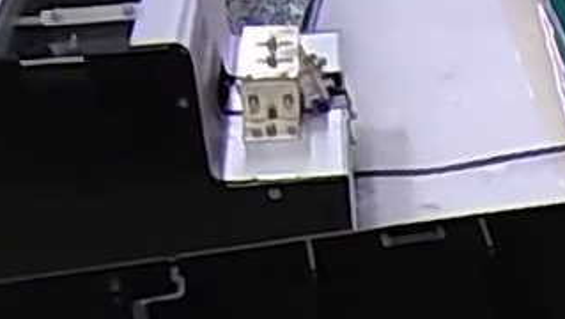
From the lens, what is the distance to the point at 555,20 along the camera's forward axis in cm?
68.4

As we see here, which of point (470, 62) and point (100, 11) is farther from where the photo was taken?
point (470, 62)

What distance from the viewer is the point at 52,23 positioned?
474 mm

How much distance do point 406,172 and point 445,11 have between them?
0.27 meters

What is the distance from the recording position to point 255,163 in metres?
0.46

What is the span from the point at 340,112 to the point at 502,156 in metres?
0.12

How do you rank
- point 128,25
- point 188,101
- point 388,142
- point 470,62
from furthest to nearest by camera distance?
point 470,62
point 388,142
point 128,25
point 188,101

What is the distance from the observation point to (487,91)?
62.3 centimetres

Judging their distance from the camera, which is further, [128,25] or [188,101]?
[128,25]

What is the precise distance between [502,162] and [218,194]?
0.17 meters

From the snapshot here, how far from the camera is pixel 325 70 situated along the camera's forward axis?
50.9 centimetres

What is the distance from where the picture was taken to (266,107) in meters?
0.48

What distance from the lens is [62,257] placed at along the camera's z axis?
1.520 feet

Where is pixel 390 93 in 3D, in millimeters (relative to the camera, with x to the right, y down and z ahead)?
(61, -37, 624)

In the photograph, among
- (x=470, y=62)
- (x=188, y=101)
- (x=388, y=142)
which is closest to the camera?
(x=188, y=101)

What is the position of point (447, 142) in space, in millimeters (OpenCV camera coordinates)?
(86, -9, 580)

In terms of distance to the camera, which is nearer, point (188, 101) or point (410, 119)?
point (188, 101)

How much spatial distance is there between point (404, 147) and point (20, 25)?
8.30 inches

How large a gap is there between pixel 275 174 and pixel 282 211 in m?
0.01

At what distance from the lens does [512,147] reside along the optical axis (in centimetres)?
56.5

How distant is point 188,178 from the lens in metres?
0.45

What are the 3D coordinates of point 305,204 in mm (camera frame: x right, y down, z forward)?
(9, 18, 452)

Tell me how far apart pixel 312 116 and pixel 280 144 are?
0.95 inches
